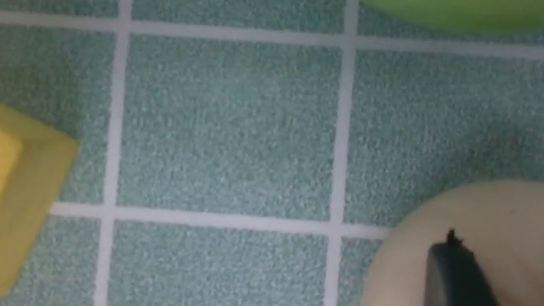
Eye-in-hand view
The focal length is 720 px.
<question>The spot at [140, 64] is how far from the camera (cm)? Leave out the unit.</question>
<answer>15.1</answer>
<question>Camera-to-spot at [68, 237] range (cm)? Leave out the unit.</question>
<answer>15.2</answer>
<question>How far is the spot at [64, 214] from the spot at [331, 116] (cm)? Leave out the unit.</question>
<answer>6.0</answer>
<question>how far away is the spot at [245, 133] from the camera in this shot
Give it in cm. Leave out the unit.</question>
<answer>15.1</answer>
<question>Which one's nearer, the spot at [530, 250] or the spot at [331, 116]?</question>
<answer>spot at [530, 250]</answer>
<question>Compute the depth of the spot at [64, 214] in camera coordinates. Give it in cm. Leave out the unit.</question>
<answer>15.2</answer>
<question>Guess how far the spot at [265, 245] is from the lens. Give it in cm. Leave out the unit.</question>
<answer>15.1</answer>
